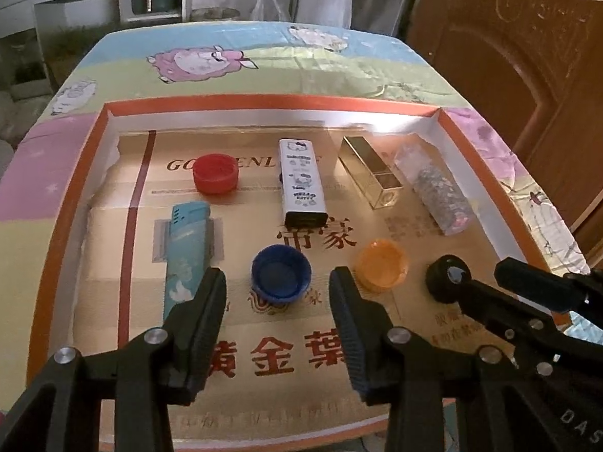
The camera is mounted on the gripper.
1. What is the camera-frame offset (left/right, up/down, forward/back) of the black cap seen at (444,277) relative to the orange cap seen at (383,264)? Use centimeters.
right 3.9; down 1.0; back 0.3
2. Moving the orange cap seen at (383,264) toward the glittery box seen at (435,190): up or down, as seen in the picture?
up
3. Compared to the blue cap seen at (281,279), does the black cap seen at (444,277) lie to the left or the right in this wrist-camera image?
right
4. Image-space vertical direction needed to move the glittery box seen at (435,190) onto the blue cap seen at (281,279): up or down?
down
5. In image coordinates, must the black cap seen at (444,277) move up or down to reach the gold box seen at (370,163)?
up
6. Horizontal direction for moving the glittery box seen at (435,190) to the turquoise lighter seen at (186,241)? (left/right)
left
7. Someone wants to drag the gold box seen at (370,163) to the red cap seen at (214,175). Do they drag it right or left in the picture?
left
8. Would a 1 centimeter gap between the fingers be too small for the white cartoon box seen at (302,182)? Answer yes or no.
Yes
